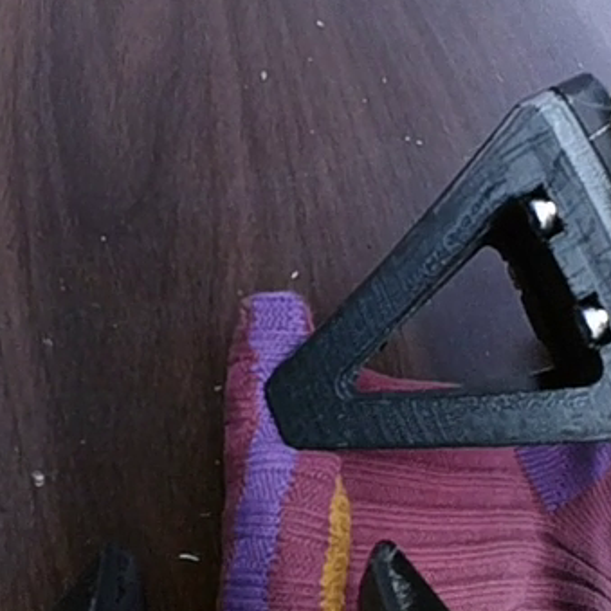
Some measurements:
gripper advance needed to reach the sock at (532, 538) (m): 0.04
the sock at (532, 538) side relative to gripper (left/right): right
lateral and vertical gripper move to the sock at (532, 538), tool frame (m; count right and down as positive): (0.08, 0.05)
